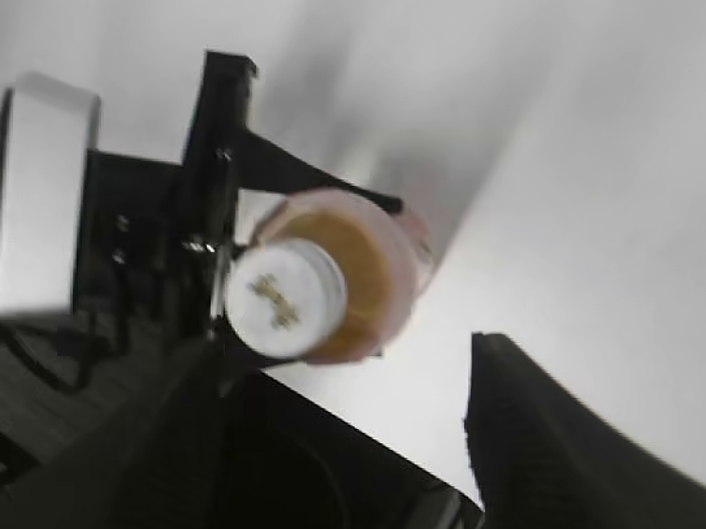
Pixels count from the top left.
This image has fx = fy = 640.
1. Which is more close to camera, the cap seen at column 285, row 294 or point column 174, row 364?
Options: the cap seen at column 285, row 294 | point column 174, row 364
point column 174, row 364
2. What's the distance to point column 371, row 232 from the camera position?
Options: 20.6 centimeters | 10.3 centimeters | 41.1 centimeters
20.6 centimeters
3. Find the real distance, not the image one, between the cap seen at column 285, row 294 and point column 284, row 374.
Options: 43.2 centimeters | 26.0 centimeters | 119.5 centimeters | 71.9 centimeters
26.0 centimeters
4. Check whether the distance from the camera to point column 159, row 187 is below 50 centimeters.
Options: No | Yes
Yes
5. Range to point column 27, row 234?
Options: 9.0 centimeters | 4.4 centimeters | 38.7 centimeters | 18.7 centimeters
18.7 centimeters
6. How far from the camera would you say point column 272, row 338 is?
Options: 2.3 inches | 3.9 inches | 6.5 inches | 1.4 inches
6.5 inches
